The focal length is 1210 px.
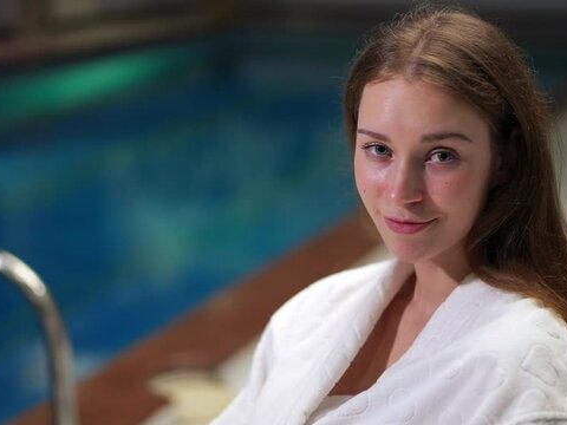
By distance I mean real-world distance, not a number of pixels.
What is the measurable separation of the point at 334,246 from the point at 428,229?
317cm

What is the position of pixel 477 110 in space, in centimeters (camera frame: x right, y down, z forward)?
(19, -10, 120)

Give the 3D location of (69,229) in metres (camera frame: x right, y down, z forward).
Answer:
(-1.06, 0.08, 5.94)

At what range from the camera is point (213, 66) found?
37.2 feet

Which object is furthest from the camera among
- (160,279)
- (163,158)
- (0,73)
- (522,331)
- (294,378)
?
(0,73)

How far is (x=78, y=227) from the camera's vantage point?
5.99 meters

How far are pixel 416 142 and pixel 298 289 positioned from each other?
9.21 ft

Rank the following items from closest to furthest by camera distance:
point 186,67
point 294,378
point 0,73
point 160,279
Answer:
point 294,378 < point 160,279 < point 0,73 < point 186,67

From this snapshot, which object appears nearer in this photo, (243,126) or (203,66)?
(243,126)

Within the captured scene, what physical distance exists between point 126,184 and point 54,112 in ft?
7.38

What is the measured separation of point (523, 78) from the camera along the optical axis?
1232 millimetres

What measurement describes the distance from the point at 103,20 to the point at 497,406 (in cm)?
1093

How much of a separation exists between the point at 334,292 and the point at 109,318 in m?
3.36

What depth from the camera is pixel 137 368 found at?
11.1 feet

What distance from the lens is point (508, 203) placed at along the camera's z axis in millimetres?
1248

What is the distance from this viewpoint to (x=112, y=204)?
6405 millimetres

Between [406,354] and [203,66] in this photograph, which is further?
[203,66]

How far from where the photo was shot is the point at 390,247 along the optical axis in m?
1.28

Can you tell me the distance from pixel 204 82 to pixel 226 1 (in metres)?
3.17

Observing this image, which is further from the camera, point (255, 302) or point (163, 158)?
point (163, 158)

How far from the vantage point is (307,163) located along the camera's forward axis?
24.4 feet

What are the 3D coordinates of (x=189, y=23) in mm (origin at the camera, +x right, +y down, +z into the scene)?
(-999, -2017, 12826)

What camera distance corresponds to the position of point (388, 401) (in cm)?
123
